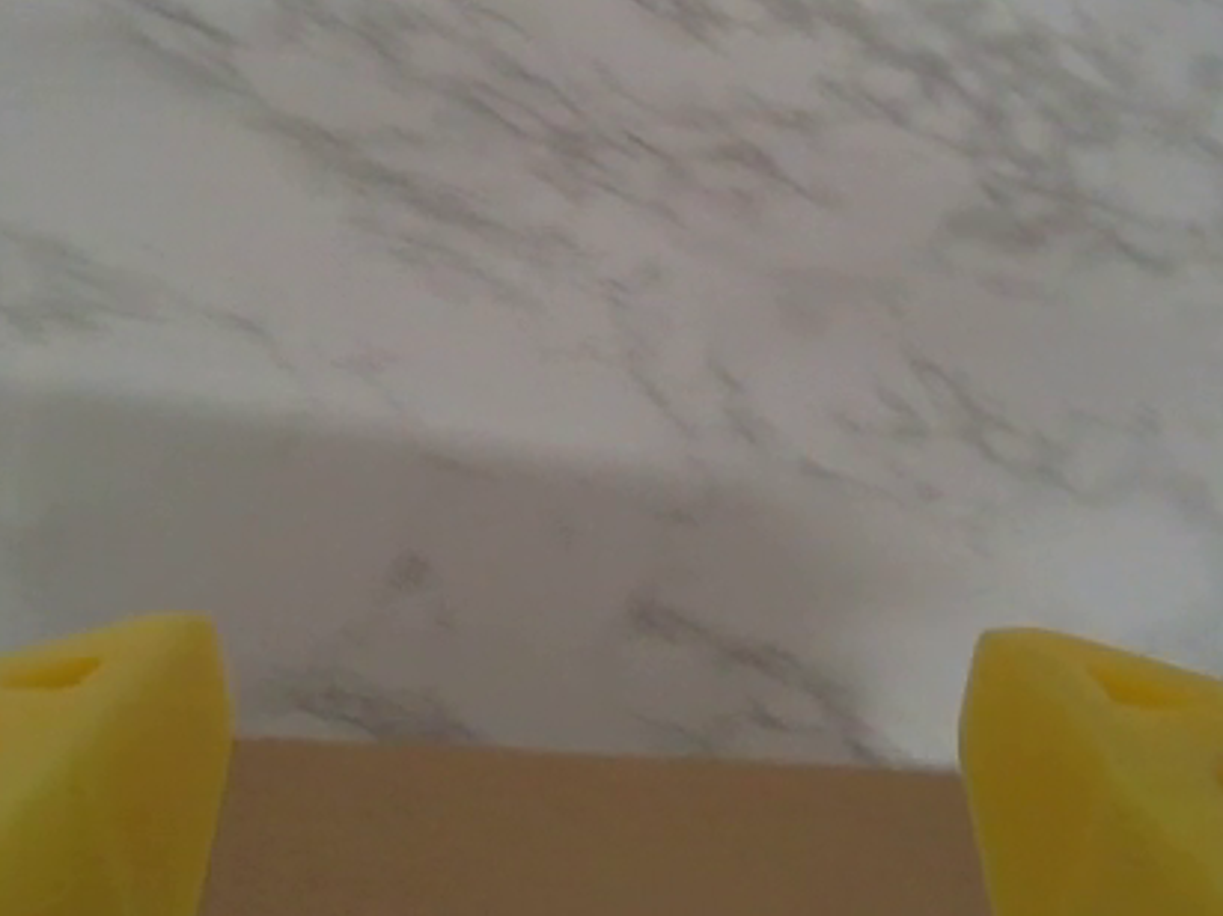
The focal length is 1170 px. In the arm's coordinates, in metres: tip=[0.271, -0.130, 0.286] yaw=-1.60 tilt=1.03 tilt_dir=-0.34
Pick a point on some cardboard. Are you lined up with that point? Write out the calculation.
Cardboard: at (397, 887)
Going straight down, the gripper lands at: (283, 764)
Gap right in the picture ≈ 0.018 m
Gap up in the picture ≈ -0.017 m
Picture right, in the arm's axes = (cos(yaw), sin(yaw)) = (cos(-1.60), sin(-1.60)) = (-0.029, -1.000)
Picture up, in the arm's axes = (-sin(yaw), cos(yaw)) = (1.000, -0.029)
Move = gap right × picture right + gap up × picture up = 0.018 × (-0.029, -1.000) + (-0.017) × (1.000, -0.029) = (-0.018, -0.018) m
New position = tip + move = (0.271, -0.130) + (-0.018, -0.018) = (0.253, -0.148) m
Length of the move = √((-0.018)² + (-0.018)²) = 0.025 m
Lined up (within 0.02 m)? 0.025 ≥ 0.02, so no
